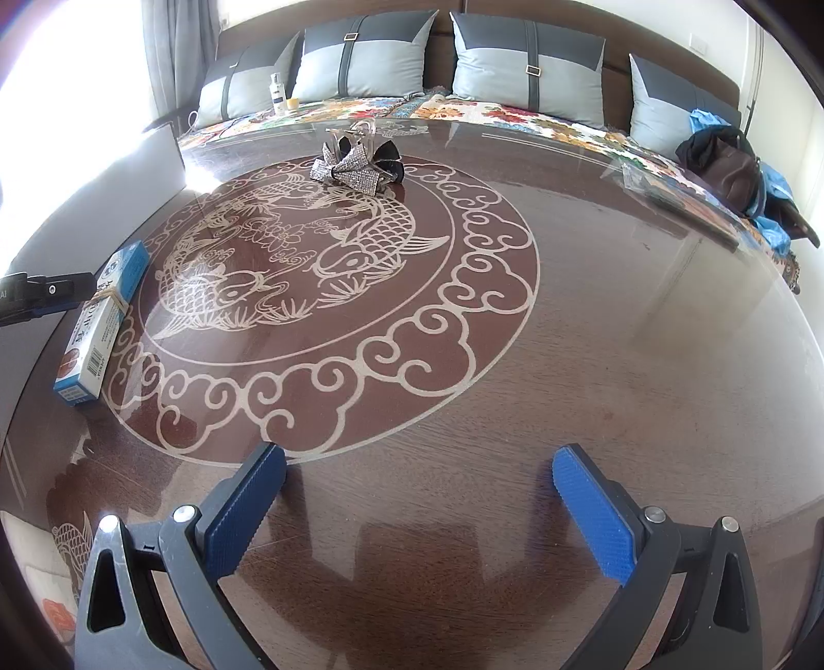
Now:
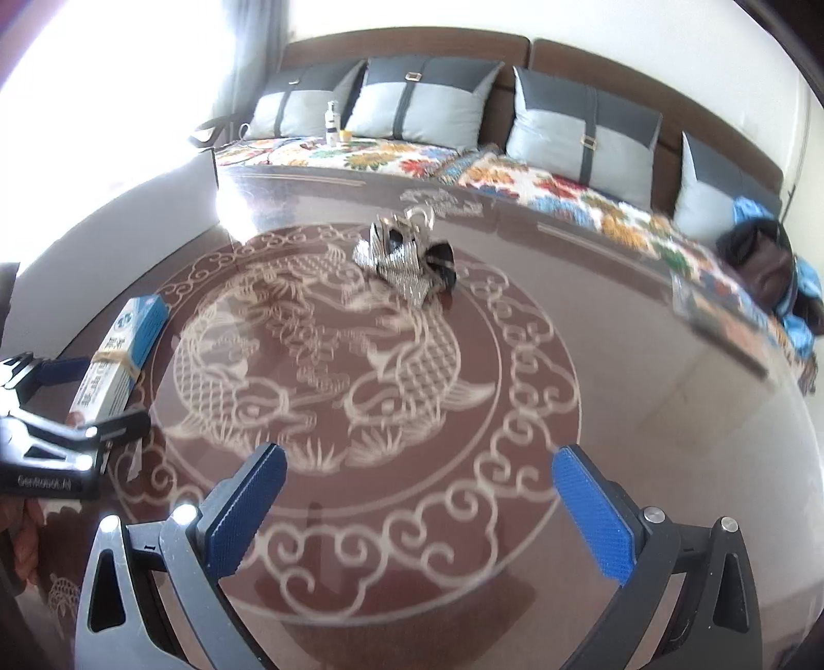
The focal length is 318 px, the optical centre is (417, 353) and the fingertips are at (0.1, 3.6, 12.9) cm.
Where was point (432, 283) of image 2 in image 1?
[383, 177]
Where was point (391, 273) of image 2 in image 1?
[344, 175]
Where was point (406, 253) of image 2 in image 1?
[355, 154]
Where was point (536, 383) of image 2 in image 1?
[489, 233]
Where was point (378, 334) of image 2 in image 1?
[339, 218]
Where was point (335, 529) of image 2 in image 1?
[310, 364]
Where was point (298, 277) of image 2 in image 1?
[263, 199]
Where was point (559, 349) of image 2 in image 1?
[508, 208]
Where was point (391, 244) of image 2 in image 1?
[341, 153]
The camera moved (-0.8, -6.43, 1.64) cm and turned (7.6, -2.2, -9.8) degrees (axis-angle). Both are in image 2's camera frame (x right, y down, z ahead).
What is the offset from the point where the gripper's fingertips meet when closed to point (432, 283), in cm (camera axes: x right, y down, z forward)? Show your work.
In image 1: (383, 177)
Lens distortion: too large to triangulate
Depth by eye: about 23.4 cm
Right of the camera = (x - centre x) * depth / focal length = (432 - 417) * 23.4 / 318 = 1.1 cm
Down from the camera = (y - centre y) * depth / focal length = (283 - 353) * 23.4 / 318 = -5.2 cm
From the fingertips = (right, down, depth) - fingertips = (1.1, -5.2, 23.4) - (0.1, 3.6, 12.9) = (1.0, -8.8, 10.5) cm
Between the fingers? no
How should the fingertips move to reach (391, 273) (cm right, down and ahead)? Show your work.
In image 1: (344, 175)
Lens distortion: too large to triangulate
Depth by eye: about 23.8 cm
Right of the camera = (x - centre x) * depth / focal length = (391 - 417) * 23.8 / 318 = -1.9 cm
Down from the camera = (y - centre y) * depth / focal length = (273 - 353) * 23.8 / 318 = -6.0 cm
From the fingertips = (right, down, depth) - fingertips = (-1.9, -6.0, 23.8) - (0.1, 3.6, 12.9) = (-2.0, -9.6, 10.9) cm
Between the fingers? no
